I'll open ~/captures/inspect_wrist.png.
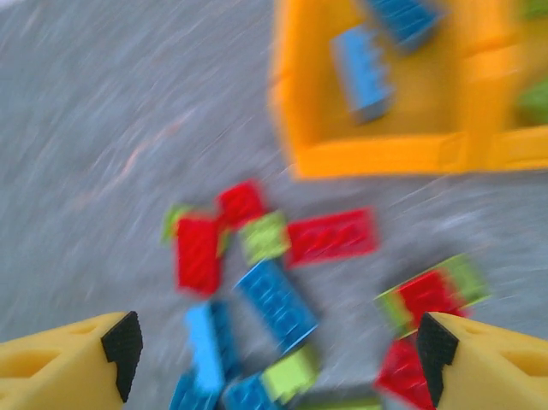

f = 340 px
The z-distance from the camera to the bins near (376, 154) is 22.4 centimetres.
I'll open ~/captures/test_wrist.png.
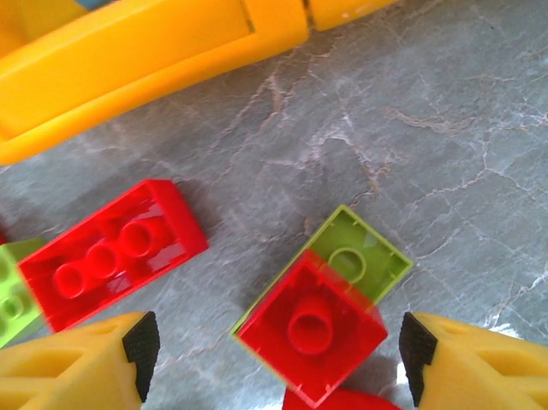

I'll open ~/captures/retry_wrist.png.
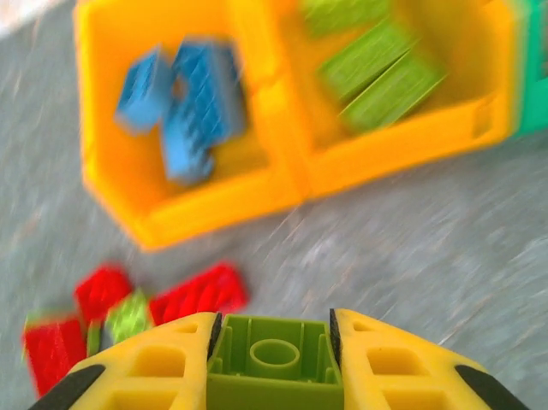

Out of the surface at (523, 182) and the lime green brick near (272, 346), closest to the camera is the lime green brick near (272, 346).
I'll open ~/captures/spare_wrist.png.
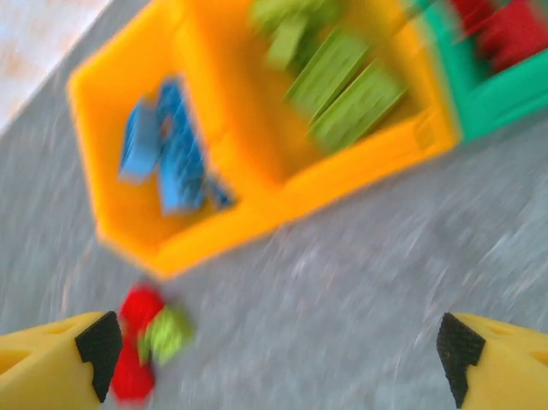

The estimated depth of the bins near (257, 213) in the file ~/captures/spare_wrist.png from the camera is 22.7 centimetres.
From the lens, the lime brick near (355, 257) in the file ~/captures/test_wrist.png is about 11.8 centimetres away.
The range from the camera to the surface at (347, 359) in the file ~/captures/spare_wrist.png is 23.6 centimetres.
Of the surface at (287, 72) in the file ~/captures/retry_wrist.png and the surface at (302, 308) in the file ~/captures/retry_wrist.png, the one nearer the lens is the surface at (287, 72) in the file ~/captures/retry_wrist.png.
